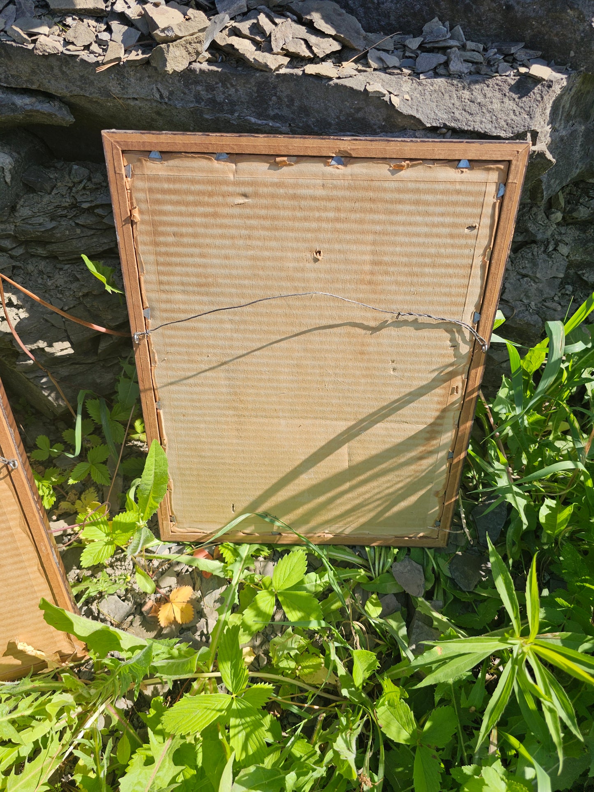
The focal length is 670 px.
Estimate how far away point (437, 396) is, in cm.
88.7
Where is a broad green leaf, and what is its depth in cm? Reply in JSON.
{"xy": [548, 707], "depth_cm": 69.3}
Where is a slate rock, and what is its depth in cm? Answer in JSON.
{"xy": [177, 54], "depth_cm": 81.3}
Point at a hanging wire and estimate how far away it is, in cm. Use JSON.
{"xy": [323, 294], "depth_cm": 82.8}
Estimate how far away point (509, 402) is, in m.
0.92
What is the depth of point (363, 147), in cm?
75.9
